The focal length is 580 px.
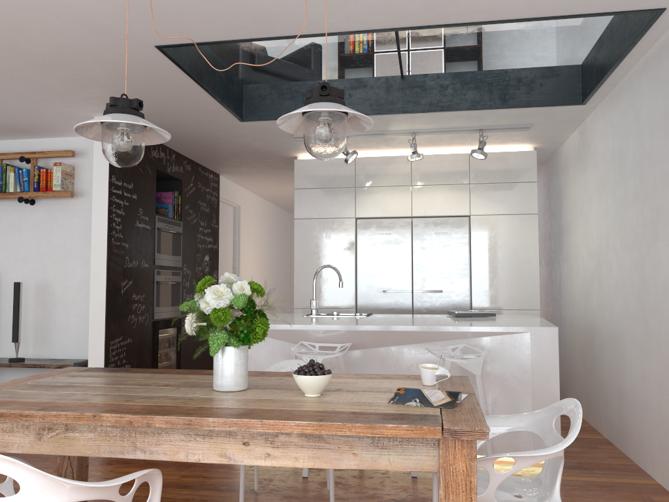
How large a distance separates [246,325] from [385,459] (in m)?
0.73

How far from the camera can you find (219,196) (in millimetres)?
7116

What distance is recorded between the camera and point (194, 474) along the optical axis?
11.4 ft

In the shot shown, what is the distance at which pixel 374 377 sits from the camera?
250cm

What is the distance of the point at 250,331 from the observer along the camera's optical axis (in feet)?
7.02

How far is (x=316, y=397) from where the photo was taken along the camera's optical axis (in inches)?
80.0

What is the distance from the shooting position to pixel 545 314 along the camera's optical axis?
21.6 feet

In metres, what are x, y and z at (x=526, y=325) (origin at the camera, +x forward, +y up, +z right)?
(3.72, -0.48, 1.23)

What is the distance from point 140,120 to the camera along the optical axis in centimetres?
226

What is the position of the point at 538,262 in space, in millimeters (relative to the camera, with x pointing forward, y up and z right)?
(5520, -109, 1939)

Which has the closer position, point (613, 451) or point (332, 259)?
point (613, 451)

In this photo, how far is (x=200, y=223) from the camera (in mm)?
6498

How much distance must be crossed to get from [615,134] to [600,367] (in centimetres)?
175

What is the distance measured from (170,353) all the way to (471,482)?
4535 millimetres

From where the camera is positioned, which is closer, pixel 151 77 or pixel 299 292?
pixel 151 77

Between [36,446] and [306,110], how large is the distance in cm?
142

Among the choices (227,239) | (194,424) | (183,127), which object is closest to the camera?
(194,424)

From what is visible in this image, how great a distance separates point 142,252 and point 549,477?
159 inches

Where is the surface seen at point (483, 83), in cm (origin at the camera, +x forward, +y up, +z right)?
(450, 130, 116)

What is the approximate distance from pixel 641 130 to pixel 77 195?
15.0 feet

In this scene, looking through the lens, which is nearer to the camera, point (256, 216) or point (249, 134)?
point (249, 134)

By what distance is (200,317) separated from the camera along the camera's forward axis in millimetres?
2173

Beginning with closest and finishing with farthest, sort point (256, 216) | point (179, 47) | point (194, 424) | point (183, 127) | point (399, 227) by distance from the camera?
point (194, 424), point (179, 47), point (183, 127), point (399, 227), point (256, 216)
